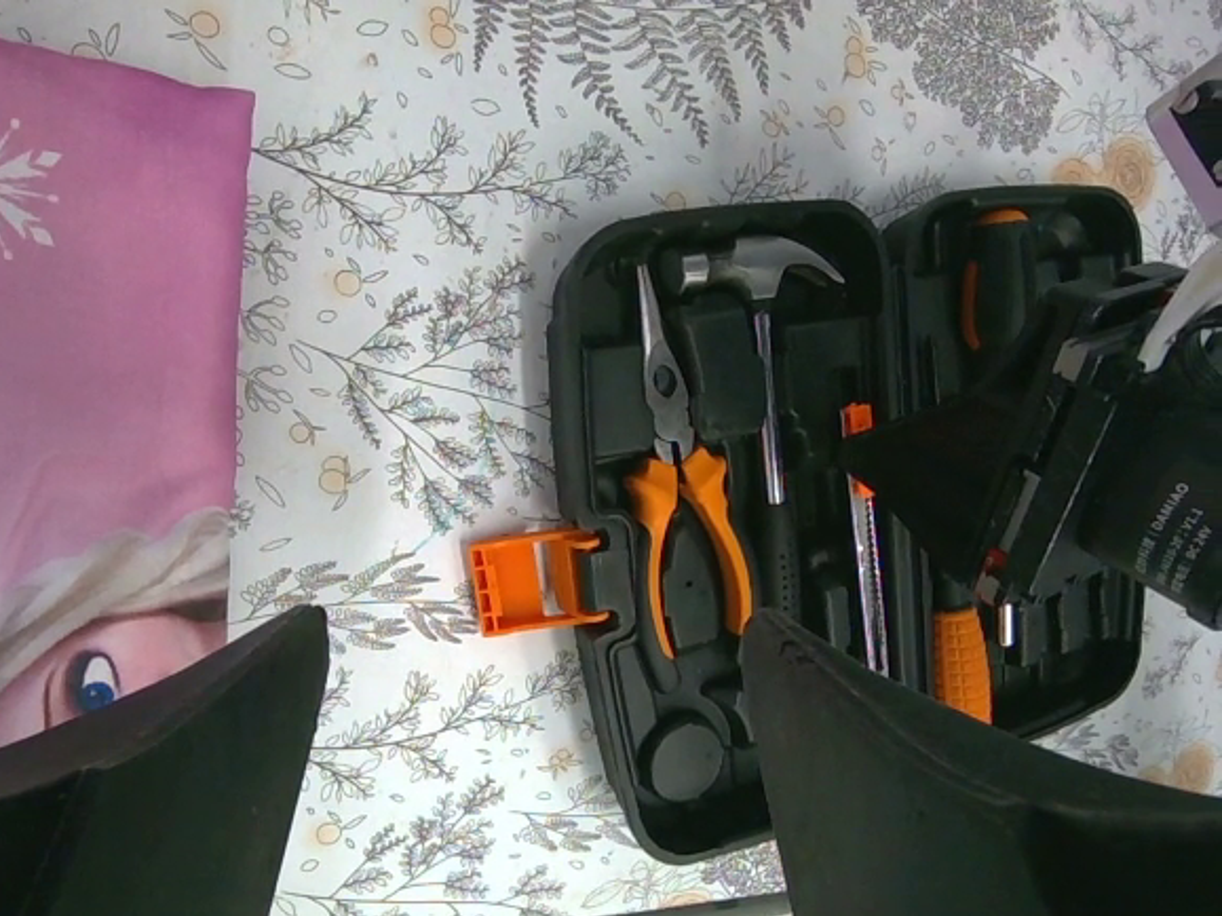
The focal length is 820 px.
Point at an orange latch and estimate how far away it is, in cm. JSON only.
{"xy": [507, 581], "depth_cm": 31.5}
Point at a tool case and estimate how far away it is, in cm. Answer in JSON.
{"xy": [872, 338], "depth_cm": 33.5}
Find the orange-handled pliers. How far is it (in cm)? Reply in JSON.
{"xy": [684, 469], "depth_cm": 31.6}
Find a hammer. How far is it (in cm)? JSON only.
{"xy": [760, 262], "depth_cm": 31.6}
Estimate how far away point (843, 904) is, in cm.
9.9
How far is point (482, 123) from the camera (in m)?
0.296
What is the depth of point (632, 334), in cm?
30.9
